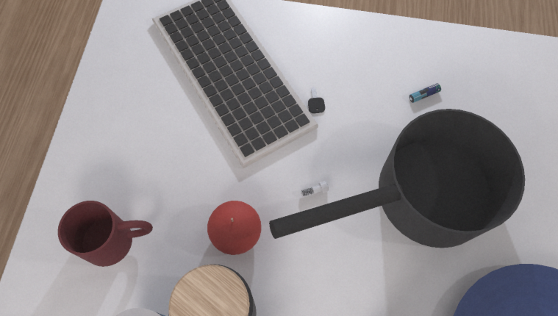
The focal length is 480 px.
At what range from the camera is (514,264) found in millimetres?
628

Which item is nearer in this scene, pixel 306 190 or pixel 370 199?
pixel 370 199

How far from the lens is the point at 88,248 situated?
0.65 metres

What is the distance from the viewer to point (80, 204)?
596 millimetres

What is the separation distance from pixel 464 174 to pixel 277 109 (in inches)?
11.49

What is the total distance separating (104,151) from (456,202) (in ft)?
1.70

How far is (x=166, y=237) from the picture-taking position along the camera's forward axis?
66.1 cm

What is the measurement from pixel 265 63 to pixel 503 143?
0.36 meters

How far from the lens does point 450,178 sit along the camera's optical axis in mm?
695

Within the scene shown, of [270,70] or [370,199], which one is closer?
[370,199]

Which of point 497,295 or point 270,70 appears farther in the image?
point 270,70

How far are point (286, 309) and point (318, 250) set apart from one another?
0.09 m

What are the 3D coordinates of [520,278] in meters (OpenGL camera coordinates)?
(0.321, -0.159, -0.628)

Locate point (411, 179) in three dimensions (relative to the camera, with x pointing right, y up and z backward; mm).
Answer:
(193, -32, -693)

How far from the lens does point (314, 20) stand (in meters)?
0.81

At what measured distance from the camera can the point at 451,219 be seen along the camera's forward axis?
67.1 cm

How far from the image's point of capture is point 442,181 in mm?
693
